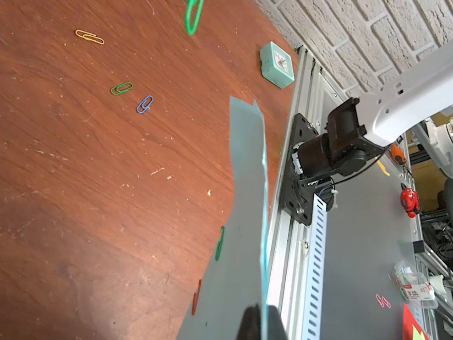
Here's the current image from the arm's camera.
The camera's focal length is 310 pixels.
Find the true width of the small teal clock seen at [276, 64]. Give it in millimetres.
roughly 78 mm
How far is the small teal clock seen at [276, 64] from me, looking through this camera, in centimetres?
roughly 53.7 cm
